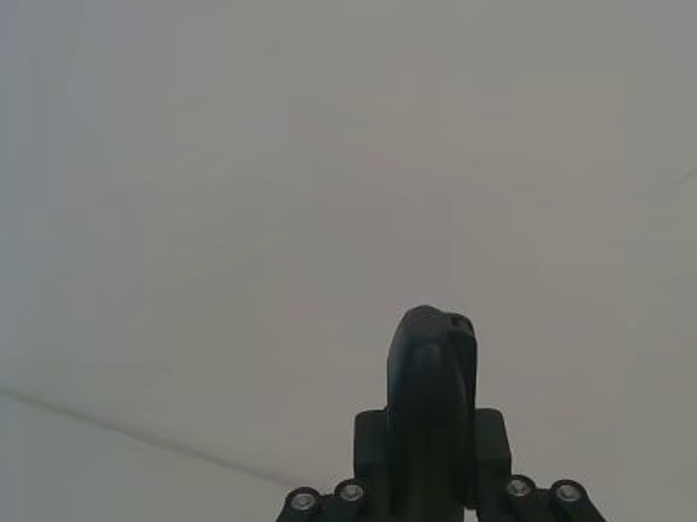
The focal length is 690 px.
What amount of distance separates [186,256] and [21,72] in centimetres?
26.9

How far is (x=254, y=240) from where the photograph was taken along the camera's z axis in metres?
0.667

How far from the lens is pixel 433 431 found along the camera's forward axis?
14.9cm

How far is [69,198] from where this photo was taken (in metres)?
0.752

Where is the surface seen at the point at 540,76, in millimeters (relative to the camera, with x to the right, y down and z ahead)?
(152, -146, 542)

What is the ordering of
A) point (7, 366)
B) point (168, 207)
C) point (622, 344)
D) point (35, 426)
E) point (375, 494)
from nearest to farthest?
point (375, 494) → point (622, 344) → point (168, 207) → point (35, 426) → point (7, 366)

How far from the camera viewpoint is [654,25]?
504 millimetres

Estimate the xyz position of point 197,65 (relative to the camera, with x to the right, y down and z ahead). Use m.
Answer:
(-0.141, -0.182, 0.665)

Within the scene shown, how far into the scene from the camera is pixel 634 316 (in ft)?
1.758

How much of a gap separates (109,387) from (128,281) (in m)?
0.127

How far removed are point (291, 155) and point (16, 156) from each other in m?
0.334

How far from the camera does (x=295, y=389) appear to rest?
2.209 ft

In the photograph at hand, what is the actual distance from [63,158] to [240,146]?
0.215 meters

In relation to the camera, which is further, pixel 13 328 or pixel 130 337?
pixel 13 328

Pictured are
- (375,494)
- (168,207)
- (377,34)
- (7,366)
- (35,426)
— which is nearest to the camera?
(375,494)

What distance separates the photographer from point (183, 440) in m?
0.740

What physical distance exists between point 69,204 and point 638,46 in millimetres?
576

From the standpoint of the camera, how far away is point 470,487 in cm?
15.0

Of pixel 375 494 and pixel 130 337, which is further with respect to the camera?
pixel 130 337

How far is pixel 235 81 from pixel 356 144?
0.133 metres

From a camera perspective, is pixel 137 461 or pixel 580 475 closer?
pixel 580 475

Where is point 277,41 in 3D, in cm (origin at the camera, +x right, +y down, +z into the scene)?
(-6.2, -19.5, 62.8)

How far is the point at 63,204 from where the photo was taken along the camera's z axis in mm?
756
